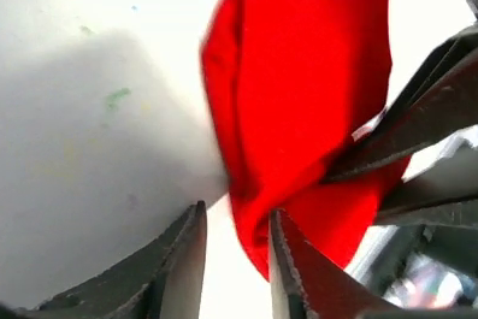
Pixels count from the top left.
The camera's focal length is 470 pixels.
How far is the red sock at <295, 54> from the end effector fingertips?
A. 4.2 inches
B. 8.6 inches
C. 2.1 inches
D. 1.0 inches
C.
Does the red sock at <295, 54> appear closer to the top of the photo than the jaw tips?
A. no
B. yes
B.
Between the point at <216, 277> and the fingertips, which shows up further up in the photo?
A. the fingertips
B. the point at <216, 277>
A.
